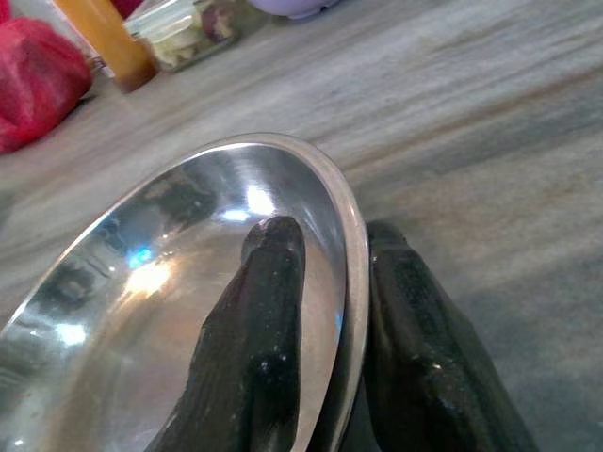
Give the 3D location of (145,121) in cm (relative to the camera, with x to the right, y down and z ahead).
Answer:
(-13.5, -8.5, 32.5)

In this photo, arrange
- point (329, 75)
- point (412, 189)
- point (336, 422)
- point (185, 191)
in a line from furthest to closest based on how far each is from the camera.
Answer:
point (329, 75) > point (185, 191) > point (412, 189) > point (336, 422)

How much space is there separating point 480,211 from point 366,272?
0.066 metres

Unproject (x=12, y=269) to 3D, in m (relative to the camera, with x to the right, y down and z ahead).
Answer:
(-0.179, 0.031, 0.235)

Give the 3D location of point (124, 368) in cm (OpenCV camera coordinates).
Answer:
(-7.3, 6.0, 15.4)

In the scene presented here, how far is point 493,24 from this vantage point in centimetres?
19.8

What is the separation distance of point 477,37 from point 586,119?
88 millimetres

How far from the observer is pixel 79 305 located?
168mm

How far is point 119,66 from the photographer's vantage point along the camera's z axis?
15.50 inches

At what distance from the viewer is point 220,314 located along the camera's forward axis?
67mm

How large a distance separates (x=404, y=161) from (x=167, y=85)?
29.5 cm

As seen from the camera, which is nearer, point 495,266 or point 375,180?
point 495,266

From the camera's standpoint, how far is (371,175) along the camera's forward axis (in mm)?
156

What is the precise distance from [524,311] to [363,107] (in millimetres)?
129

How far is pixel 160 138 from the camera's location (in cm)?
28.4

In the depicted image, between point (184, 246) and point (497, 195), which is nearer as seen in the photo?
point (497, 195)

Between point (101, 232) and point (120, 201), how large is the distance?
1.6 cm

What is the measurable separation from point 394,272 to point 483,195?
0.070 m

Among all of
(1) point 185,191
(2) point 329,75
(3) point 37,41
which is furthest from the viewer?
(3) point 37,41

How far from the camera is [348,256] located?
0.271 ft

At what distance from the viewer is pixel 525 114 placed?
0.475ft

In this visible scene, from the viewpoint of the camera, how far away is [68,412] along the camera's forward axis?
0.147 meters

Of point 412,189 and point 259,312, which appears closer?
point 259,312
